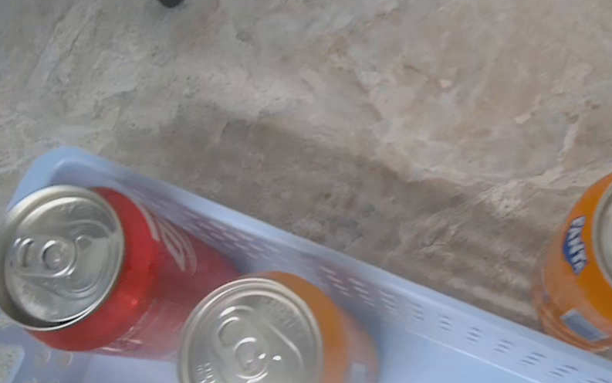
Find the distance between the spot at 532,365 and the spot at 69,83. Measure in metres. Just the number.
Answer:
0.355
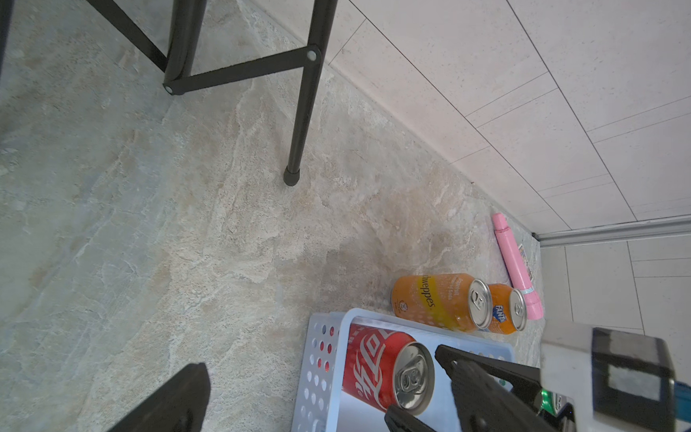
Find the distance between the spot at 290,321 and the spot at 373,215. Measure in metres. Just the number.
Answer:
0.181
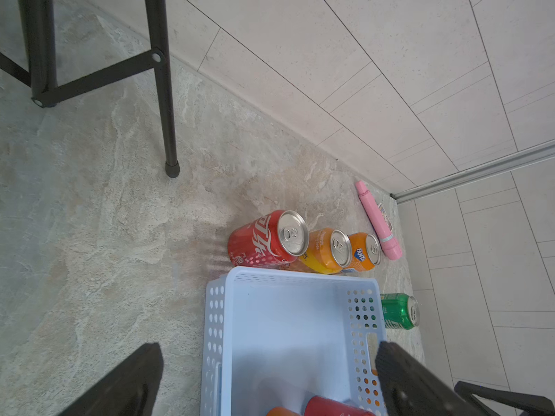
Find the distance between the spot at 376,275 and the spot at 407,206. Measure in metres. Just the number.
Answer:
0.374
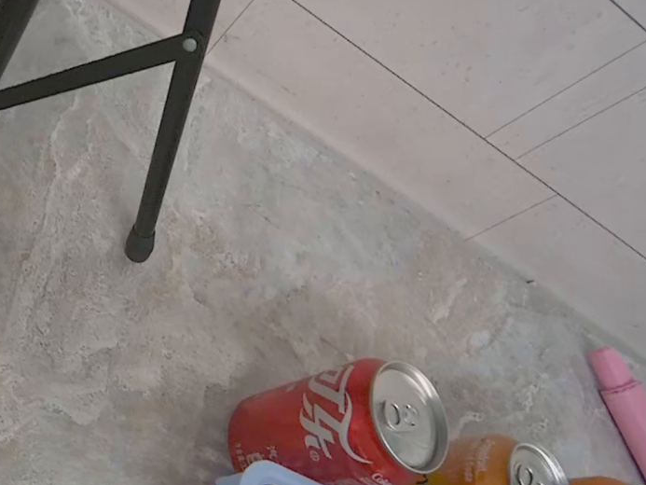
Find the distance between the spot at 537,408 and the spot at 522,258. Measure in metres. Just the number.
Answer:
0.150
